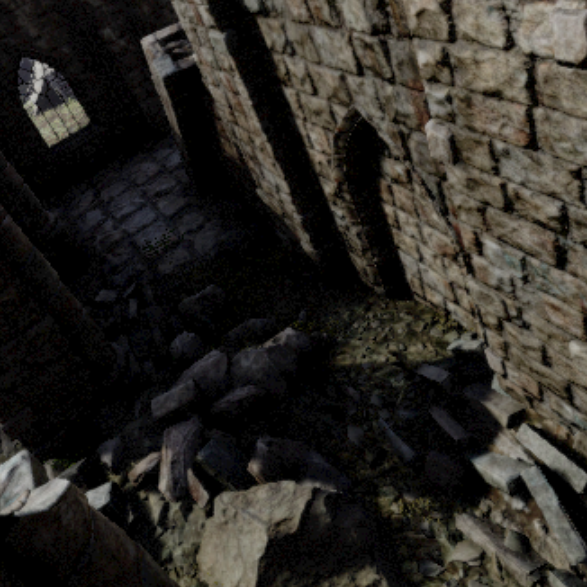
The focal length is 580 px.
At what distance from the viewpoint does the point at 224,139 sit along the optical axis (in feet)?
34.5

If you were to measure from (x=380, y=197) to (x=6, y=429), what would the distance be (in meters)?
5.75

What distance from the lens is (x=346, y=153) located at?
6802 mm

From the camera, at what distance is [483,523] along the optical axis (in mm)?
5933

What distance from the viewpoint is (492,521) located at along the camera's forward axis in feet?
19.6

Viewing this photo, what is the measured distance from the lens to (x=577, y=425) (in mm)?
5685

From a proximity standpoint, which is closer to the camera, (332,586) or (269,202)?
(332,586)

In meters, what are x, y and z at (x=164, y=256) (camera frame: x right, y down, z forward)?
(-2.82, -0.83, 12.38)

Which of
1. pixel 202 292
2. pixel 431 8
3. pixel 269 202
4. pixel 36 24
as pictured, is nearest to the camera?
pixel 431 8

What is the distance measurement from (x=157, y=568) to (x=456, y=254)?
3977 mm

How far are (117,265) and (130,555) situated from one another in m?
9.69

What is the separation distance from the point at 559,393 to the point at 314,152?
12.4ft

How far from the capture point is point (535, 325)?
510 cm

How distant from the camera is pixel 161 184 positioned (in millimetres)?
14573

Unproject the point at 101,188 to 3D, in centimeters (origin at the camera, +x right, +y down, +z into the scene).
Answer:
(-547, -300, 1562)

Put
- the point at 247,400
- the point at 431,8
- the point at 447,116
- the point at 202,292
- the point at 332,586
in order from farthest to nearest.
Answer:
the point at 202,292
the point at 247,400
the point at 332,586
the point at 447,116
the point at 431,8

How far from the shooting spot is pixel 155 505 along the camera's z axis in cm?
689

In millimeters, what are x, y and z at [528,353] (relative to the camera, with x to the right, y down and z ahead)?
(1963, 446, 5528)

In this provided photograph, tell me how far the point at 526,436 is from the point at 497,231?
7.32ft

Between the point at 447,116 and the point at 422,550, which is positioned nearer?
the point at 447,116

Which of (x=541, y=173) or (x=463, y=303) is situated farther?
(x=463, y=303)

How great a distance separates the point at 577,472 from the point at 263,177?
17.3 ft

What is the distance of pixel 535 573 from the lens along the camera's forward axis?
548 centimetres
